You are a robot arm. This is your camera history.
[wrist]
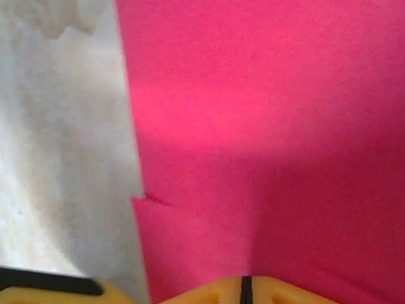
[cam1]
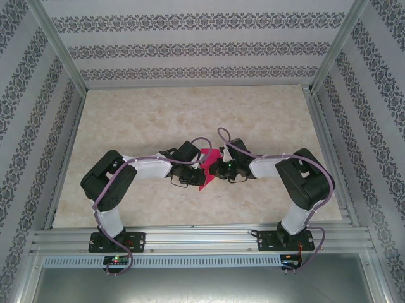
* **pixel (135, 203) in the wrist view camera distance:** 13.3 centimetres
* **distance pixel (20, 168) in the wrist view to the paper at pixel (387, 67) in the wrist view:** 19.3 centimetres
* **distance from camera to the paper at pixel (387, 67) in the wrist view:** 6.2 centimetres
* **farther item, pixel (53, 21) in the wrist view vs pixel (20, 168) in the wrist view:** pixel (20, 168) in the wrist view
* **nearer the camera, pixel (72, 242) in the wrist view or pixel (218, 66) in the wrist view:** pixel (218, 66) in the wrist view
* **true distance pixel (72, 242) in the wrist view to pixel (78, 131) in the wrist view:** 5.4 centimetres
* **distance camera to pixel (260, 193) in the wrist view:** 9.0 centimetres
